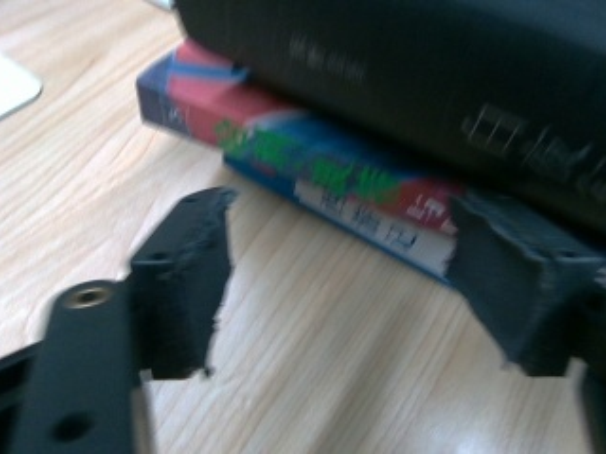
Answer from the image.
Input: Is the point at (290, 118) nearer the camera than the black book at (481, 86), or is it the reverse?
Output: the black book at (481, 86)
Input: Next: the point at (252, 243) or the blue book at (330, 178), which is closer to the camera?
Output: the blue book at (330, 178)
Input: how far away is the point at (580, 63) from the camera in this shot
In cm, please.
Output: 6.5 cm
